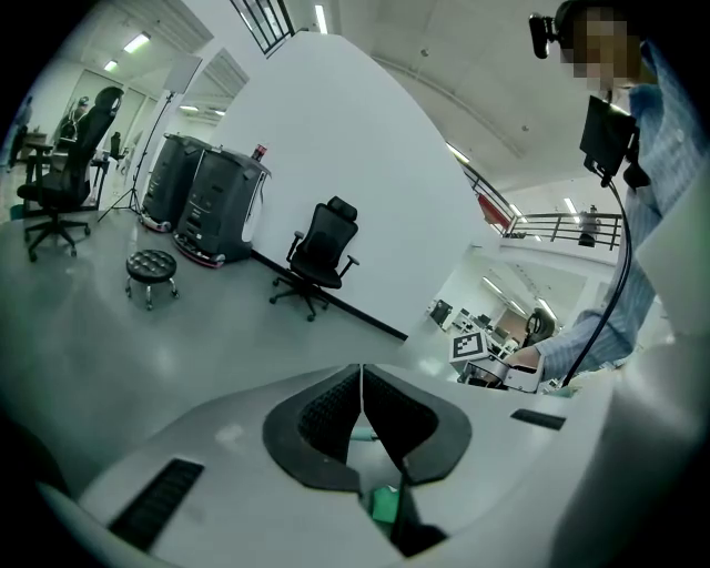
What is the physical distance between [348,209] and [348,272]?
0.726 m

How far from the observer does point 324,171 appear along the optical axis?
5.366 ft

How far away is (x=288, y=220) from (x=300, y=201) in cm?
25.1

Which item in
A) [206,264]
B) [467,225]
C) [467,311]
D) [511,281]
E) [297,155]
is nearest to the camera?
[206,264]

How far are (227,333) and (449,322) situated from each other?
5877 millimetres

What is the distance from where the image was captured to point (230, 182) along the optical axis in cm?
107.2

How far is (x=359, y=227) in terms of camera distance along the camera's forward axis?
6.056ft

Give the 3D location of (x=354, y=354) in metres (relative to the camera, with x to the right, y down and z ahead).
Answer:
(-0.030, 0.637, 1.450)

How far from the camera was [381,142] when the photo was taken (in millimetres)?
1551

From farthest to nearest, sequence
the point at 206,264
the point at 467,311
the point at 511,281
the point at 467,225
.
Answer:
the point at 467,311, the point at 511,281, the point at 467,225, the point at 206,264

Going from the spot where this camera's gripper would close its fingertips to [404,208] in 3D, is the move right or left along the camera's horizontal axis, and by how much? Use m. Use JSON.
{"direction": "right", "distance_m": 0.526}

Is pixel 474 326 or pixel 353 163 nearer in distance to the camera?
pixel 353 163

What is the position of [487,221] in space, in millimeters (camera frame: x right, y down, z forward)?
(3061, -1491, 3240)

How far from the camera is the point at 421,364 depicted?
1.929 meters

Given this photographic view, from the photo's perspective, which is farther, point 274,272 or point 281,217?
point 274,272

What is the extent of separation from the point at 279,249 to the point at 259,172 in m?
0.878

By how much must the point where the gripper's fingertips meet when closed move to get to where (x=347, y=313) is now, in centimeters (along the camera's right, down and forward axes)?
(-13.5, 31.8, 199.6)

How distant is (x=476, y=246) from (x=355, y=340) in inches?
172.84

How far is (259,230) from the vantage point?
180.2 cm

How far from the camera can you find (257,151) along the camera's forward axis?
1271mm

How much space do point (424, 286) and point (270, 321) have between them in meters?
1.781

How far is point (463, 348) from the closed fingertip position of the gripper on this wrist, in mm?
226

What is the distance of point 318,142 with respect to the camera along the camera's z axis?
1522 mm

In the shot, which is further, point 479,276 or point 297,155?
point 479,276

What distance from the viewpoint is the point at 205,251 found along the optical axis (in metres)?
1.203

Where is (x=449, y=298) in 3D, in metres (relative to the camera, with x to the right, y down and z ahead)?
(2.911, 0.465, 4.906)

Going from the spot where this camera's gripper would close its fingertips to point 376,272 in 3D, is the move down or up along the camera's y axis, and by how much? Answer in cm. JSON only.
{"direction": "up", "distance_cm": 19.8}
